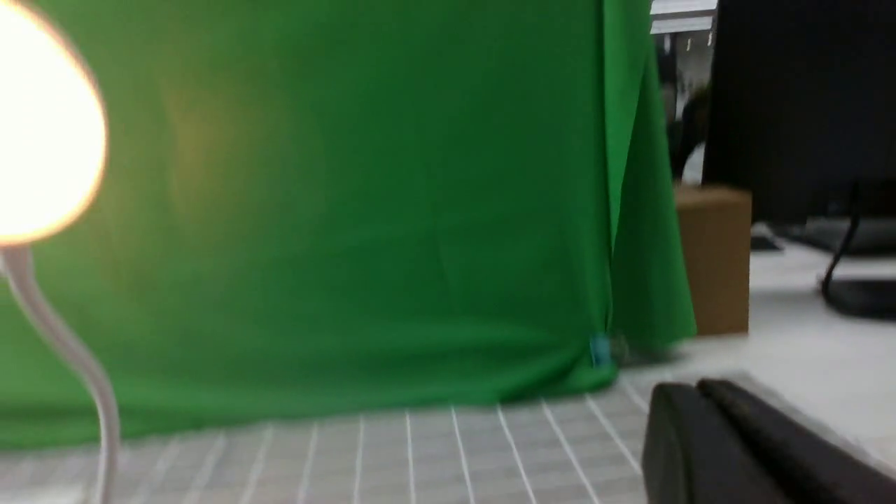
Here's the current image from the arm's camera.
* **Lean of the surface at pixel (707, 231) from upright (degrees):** 1°
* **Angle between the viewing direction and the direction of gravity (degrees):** 78°
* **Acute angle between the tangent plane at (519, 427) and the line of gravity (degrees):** 90°
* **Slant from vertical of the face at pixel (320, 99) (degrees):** 3°
